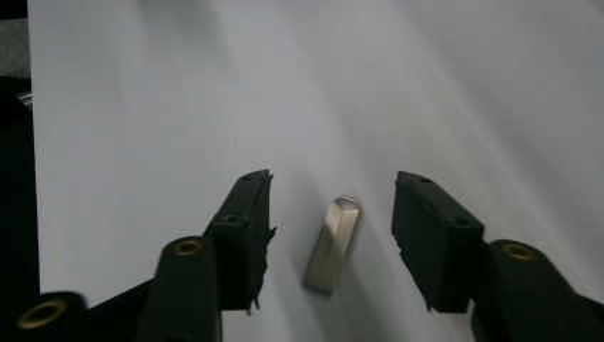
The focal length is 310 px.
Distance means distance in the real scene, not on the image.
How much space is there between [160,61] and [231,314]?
137 mm

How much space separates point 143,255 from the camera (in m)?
0.129

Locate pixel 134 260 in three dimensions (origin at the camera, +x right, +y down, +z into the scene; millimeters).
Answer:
(-70, 37, 129)

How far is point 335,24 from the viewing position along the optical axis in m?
0.171

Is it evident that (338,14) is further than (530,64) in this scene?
Yes

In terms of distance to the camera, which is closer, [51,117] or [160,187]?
[160,187]

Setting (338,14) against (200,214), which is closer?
(200,214)

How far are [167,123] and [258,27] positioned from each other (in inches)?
2.92

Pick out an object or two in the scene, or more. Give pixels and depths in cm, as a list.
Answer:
- table (178, 107): 15.8 cm
- stick (332, 247): 12.2 cm

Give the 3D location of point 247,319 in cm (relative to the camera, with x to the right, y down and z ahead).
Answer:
(-2.1, 5.6, 11.6)

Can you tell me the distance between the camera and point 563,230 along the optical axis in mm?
119

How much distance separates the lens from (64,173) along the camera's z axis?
0.148 m

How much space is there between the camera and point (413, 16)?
0.552ft

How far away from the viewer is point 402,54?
0.520 ft

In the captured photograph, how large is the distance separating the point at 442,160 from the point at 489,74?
0.054m

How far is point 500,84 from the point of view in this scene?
0.147 meters

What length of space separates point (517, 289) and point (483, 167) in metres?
0.091

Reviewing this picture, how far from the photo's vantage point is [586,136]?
0.133 meters
